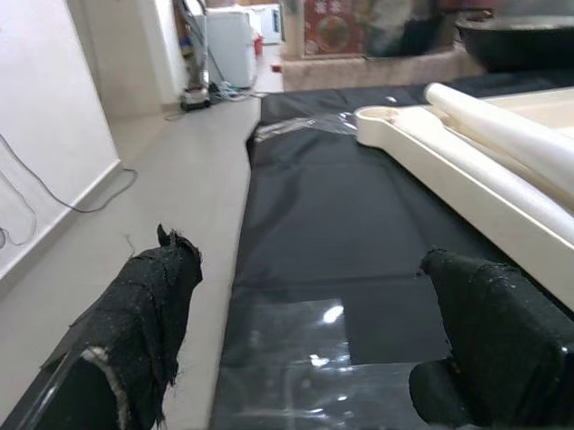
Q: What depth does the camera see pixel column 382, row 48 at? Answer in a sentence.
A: Along the camera's viewing axis, pixel column 382, row 48 is 95.9 cm out.
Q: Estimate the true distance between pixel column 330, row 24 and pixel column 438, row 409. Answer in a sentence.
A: Pixel column 438, row 409 lies at a distance from pixel column 330, row 24 of about 104.5 cm.
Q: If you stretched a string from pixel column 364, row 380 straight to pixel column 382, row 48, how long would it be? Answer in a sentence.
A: Between pixel column 364, row 380 and pixel column 382, row 48, the distance is 94.9 cm.
